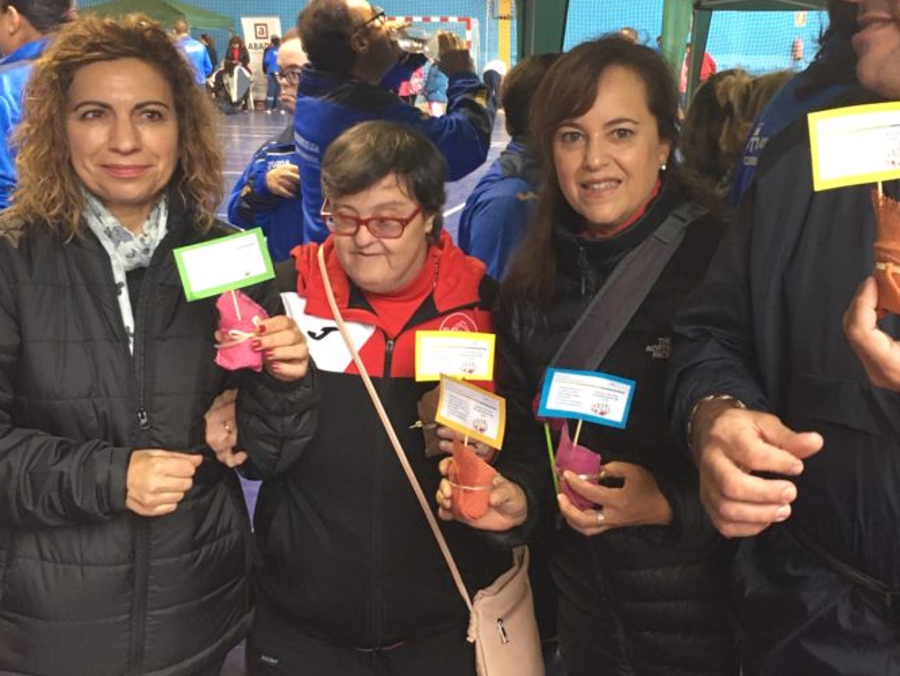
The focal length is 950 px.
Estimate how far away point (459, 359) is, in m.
1.381
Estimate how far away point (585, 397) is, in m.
1.312
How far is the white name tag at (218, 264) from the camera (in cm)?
132.6
